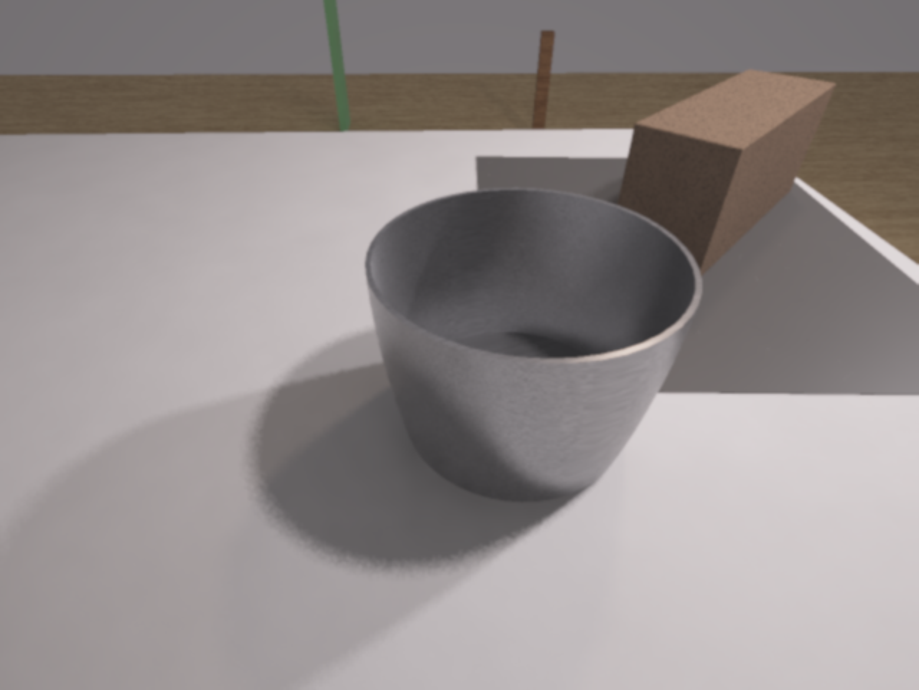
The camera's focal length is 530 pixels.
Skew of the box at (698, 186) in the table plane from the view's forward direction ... 42°
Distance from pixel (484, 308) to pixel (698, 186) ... 19.8 cm
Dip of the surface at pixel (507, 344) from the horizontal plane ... 0°
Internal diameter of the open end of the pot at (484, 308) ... 15.6 cm
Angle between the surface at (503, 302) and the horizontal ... 81°
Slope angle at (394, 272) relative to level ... 86°
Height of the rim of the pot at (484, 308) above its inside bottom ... 10.1 cm
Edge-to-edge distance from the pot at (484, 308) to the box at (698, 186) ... 14.0 cm
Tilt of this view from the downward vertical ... 50°
